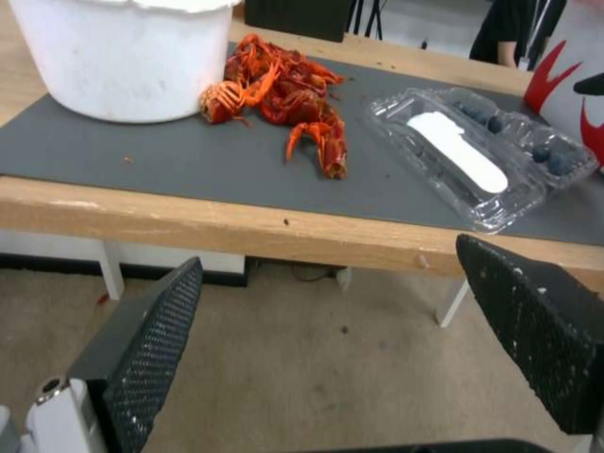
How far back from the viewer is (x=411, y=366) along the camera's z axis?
1109 mm

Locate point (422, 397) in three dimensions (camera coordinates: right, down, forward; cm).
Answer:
(41.8, 41.6, 104.5)

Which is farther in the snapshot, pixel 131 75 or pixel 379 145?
pixel 379 145

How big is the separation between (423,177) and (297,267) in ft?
3.294

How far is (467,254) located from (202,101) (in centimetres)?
29.6

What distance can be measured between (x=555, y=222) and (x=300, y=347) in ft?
2.820

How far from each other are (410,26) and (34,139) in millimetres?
3253

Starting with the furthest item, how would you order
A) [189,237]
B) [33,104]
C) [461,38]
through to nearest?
[461,38]
[33,104]
[189,237]

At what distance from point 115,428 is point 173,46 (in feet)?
0.905

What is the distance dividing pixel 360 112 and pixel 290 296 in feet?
2.776

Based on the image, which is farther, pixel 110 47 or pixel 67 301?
pixel 67 301

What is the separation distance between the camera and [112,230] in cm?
23.5

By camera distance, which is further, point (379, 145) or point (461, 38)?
point (461, 38)

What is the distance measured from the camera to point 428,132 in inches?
14.03

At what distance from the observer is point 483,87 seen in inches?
25.81

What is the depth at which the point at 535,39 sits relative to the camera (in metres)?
1.721

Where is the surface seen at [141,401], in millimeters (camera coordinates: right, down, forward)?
(-41, 32, 80)

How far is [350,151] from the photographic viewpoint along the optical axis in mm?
350

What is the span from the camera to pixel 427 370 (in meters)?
1.110

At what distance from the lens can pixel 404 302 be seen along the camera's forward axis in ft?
4.238

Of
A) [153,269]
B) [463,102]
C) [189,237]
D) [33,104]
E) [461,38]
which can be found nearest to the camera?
[189,237]

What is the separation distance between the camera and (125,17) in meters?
0.249

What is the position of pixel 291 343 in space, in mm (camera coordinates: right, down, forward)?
(-29, 287, 1084)
